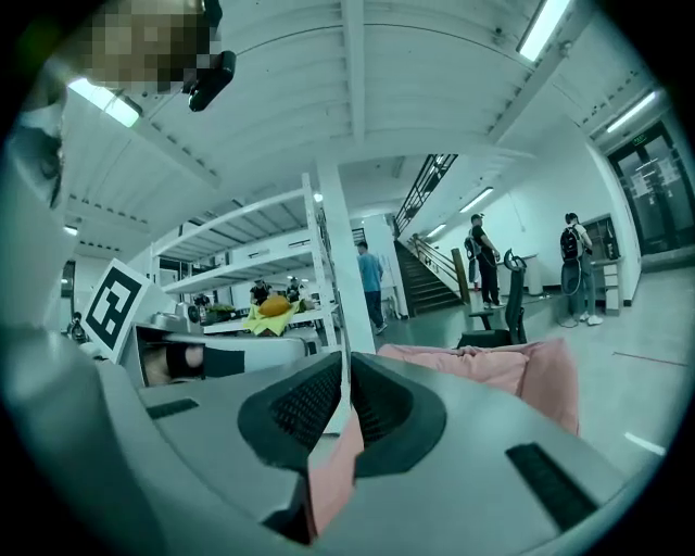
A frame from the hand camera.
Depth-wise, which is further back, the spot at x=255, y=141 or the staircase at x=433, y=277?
The staircase at x=433, y=277 is further.
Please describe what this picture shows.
A fisheye view from a gripper shows a large indoor workspace with metal shelving, a staircase and several people standing in the background.
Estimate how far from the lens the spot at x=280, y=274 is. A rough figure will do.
It's about 160 centimetres away.
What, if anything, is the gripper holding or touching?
A thin strip of pink and white material
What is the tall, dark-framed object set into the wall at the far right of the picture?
It is a door with glass panels.
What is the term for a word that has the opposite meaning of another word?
Such a word is called an antonym.
